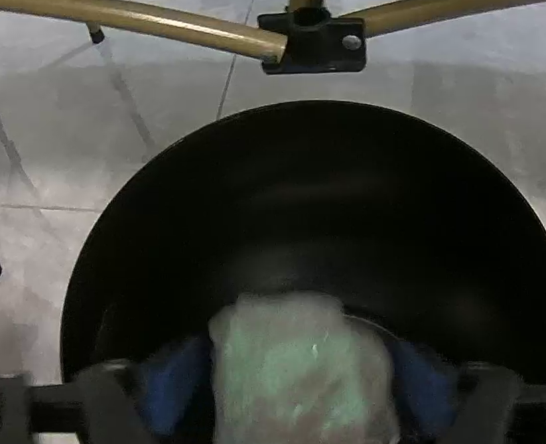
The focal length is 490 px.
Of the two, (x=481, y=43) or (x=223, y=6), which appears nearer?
(x=481, y=43)

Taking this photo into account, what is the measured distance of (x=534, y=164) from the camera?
20.68 inches

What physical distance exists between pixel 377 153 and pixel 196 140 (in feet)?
0.309

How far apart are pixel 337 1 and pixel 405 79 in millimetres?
204

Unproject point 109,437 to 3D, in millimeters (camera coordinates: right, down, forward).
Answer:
(-25, 33, 68)

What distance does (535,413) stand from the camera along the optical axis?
7.6cm

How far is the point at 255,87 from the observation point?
63.8 cm

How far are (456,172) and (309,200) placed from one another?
3.53 inches

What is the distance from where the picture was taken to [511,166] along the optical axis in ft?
1.731

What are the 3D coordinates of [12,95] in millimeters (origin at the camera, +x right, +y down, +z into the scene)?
(-431, -208, 716)

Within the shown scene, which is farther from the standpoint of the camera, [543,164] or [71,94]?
[71,94]

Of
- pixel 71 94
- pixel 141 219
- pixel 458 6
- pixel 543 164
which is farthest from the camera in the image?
pixel 71 94

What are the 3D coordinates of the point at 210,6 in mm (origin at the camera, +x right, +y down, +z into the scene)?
(-105, -352, 750)

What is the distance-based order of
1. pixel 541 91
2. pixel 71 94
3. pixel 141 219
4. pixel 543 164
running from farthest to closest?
pixel 71 94, pixel 541 91, pixel 543 164, pixel 141 219

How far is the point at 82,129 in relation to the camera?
2.119 feet

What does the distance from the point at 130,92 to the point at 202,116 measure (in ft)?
0.428

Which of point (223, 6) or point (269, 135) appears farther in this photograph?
point (223, 6)

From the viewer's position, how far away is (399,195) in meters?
0.268

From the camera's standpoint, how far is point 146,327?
249mm

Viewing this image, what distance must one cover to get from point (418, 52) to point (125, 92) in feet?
1.369

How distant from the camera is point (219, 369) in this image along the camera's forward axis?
11.8cm

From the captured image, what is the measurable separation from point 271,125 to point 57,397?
18.9 centimetres

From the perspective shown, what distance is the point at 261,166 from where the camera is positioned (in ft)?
0.884
